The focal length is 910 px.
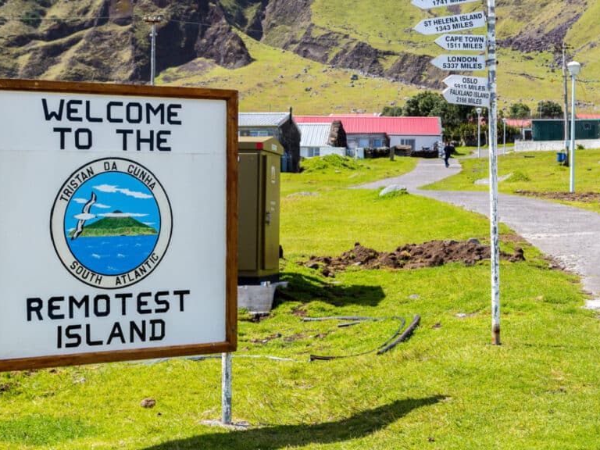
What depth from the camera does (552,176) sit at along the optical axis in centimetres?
4826

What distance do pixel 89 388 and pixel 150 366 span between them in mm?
1052

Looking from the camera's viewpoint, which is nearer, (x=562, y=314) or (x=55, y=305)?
(x=55, y=305)

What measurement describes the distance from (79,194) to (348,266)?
1236 centimetres

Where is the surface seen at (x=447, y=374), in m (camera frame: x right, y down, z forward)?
(1.39, 1.41, 8.60)

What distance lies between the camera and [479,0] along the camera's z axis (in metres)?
10.5

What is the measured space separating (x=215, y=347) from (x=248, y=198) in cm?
732

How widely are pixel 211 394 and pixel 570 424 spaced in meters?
3.79

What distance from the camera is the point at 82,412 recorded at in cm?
863

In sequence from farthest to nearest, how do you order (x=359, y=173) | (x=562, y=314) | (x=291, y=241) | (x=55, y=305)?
(x=359, y=173) → (x=291, y=241) → (x=562, y=314) → (x=55, y=305)

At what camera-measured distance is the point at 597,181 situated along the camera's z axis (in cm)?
4330

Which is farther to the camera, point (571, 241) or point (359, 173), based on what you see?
point (359, 173)

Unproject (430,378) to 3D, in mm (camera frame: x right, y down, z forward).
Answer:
(1220, 1440, 8545)

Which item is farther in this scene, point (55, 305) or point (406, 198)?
point (406, 198)

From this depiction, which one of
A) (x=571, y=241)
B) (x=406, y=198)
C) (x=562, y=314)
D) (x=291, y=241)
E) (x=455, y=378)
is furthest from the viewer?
(x=406, y=198)

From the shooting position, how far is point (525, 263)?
55.2 ft

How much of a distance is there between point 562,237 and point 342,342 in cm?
1100

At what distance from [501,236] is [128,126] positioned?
51.0 feet

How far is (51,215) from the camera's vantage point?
6.78 metres

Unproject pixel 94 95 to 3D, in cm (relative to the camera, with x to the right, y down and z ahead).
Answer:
(-157, -98, 689)

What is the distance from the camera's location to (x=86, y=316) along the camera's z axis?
6884 mm

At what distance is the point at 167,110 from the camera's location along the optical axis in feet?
23.7

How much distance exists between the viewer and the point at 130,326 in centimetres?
705
